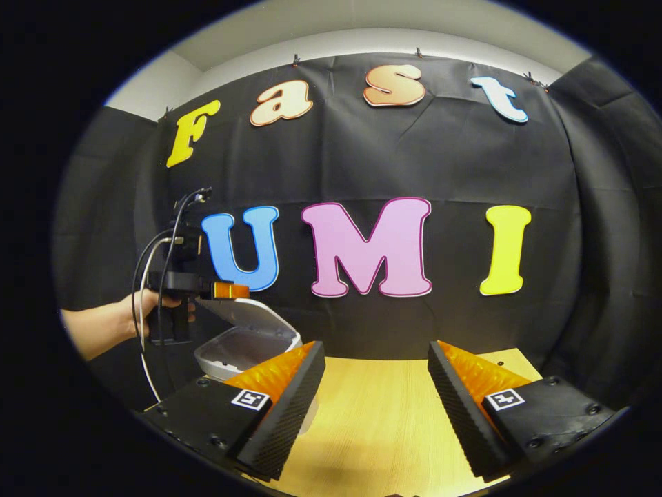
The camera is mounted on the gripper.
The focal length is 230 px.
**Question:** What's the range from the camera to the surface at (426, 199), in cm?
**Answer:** Approx. 57.9 centimetres.

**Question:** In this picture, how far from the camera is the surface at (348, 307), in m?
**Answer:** Approx. 0.674 metres.

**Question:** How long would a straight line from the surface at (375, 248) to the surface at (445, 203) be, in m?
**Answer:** Approx. 0.259 metres.

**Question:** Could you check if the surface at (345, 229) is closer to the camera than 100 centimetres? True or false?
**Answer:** True.

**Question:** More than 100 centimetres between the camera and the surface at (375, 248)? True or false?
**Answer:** False.

